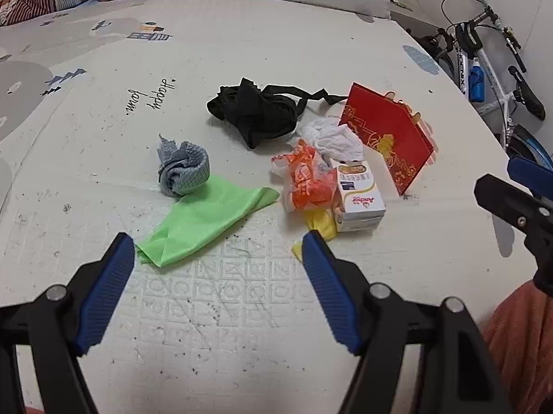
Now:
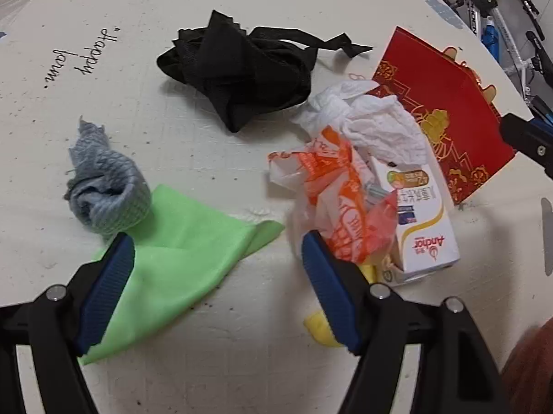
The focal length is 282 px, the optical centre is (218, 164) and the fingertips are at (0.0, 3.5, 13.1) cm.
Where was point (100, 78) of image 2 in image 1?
[166, 112]
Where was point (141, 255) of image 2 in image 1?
[199, 206]
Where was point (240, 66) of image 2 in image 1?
[256, 109]
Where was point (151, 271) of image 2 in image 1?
[205, 213]
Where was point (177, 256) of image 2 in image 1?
[218, 207]
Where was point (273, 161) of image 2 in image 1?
[274, 162]
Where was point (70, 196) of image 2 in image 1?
[162, 171]
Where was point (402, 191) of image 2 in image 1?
[347, 175]
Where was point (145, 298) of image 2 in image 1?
[201, 226]
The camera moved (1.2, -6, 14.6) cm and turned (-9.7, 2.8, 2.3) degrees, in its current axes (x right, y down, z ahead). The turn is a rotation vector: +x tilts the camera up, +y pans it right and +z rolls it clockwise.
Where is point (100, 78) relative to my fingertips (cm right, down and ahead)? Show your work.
Same point in image 1: (166, 112)
Lens distortion: too large to triangulate
Estimated depth ≈ 25.1 cm
Right of the camera ≈ -11.6 cm
Down from the camera ≈ -8.5 cm
From the fingertips = (right, down, depth) − fingertips = (-11.6, -8.5, 25.1) − (0.0, 3.5, 13.1) = (-11.6, -12.0, 12.0) cm
Is that point where the fingertips would close? no
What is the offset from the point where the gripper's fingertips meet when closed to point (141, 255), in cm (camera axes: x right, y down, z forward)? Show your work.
Same point in image 1: (199, 206)
Lens distortion: small
Corrected for the turn = (199, 206) rotated by (9.7, -2.8, -2.3) degrees = (186, 159)
Parallax in y = 159 − 255 = -96 px
Pixels from centre = 159 − 164 = -5 px
Depth = (focal length × move down − pixels from centre × move ahead) / parallax = (282 × (-6) − (-5) × 14.6) / (-96) = (-1692 − (-73)) / (-96) = -1619 / (-96) = 16.9 cm
Right of the camera ≈ -4.9 cm
Down from the camera ≈ 5.9 cm
From the fingertips = (right, down, depth) − fingertips = (-4.9, 5.9, 16.9) − (0.0, 3.5, 13.1) = (-4.9, 2.4, 3.8) cm
Is that point where the fingertips would close? no
